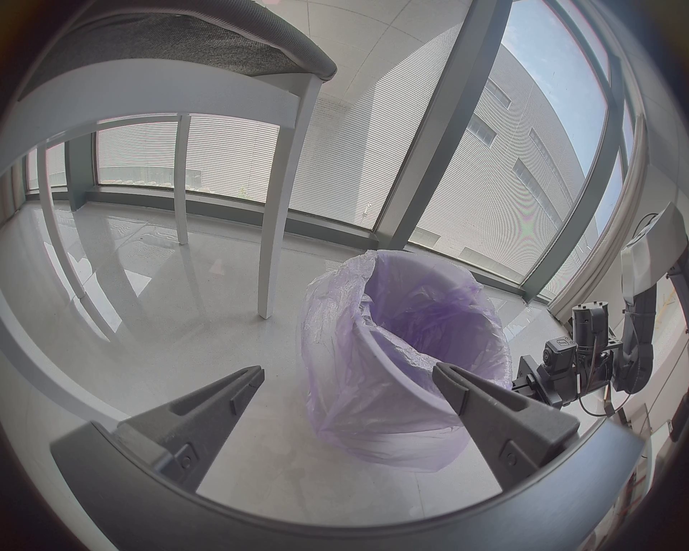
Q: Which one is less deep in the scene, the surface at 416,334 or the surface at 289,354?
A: the surface at 416,334
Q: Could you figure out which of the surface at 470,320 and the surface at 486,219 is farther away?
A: the surface at 486,219
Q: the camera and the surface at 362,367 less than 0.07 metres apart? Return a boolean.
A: false
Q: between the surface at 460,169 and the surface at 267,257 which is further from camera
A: the surface at 460,169
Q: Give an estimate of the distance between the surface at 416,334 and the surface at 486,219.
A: 0.902 metres
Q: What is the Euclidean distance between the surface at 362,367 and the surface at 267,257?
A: 0.215 metres
